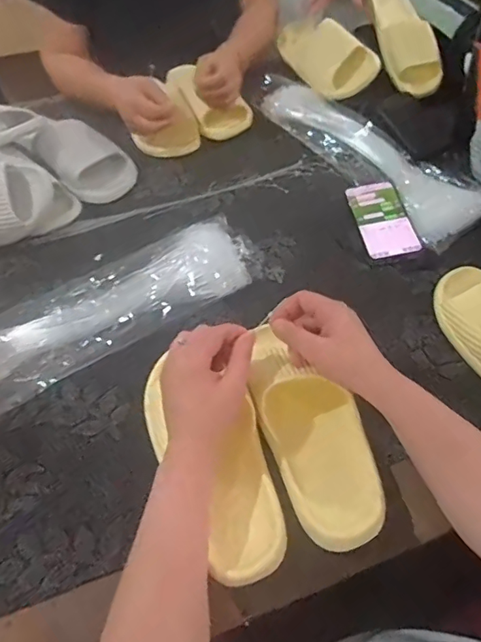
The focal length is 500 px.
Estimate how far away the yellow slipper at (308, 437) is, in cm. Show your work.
Opposite edges: (267, 324), (357, 548)
True span across the line of sight ~ 23.6 cm
Span in the image = sqrt((357 - 267)**2 + (548 - 324)**2) = 241 px
Depth = focal length * true span / span in the image = 500 * 23.6 / 241 = 49.0 cm
